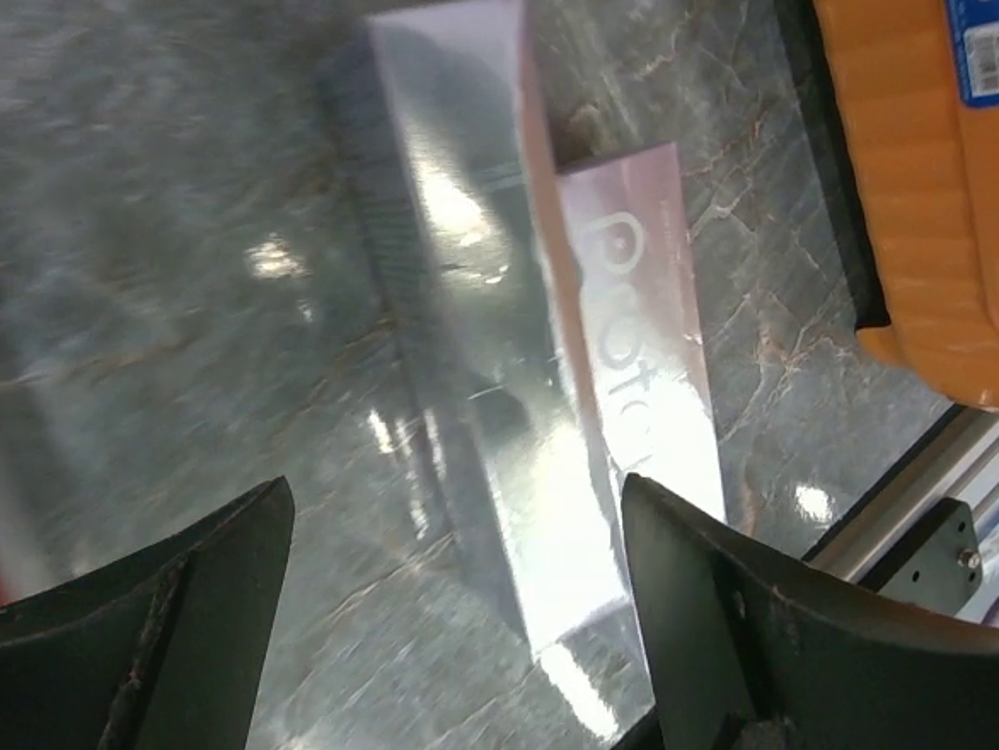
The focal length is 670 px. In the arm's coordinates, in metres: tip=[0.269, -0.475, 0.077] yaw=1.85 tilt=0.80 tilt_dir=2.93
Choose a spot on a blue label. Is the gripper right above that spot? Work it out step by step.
Blue label: pixel (970, 38)
Going straight down, the gripper lands at: (370, 438)
Offset right in the picture ≈ 0.149 m
Offset up in the picture ≈ 0.110 m
Picture right, in the arm's axes = (cos(yaw), sin(yaw)) = (cos(1.85), sin(1.85)) = (-0.276, 0.961)
Picture up, in the arm's axes = (-sin(yaw), cos(yaw)) = (-0.961, -0.276)
Move = offset right · picture right + offset up · picture up = 0.149 · (-0.276, 0.961) + 0.110 · (-0.961, -0.276) = (-0.147, 0.113) m
Goal = tip + move = (0.269, -0.475) + (-0.147, 0.113) = (0.122, -0.362) m
Distance to move = √((-0.147)² + 0.113²) = 0.185 m
Lined up (within 0.02 m)? 0.185 ≥ 0.02, so no
